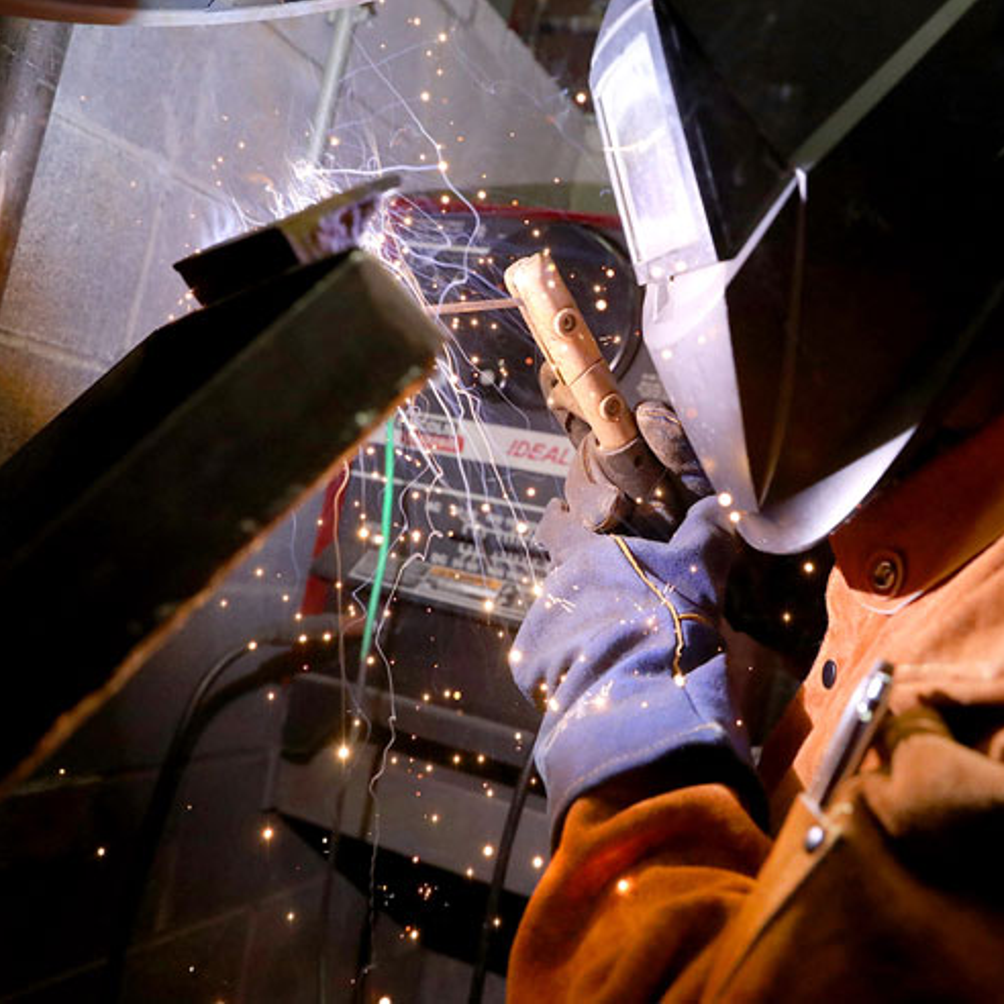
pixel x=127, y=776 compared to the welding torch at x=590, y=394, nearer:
The welding torch at x=590, y=394
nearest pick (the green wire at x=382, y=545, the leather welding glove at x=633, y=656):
The leather welding glove
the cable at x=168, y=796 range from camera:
84 centimeters
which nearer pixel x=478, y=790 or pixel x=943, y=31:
Pixel x=943, y=31
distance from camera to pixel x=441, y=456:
93 centimeters
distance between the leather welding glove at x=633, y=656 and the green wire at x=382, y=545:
45 centimeters
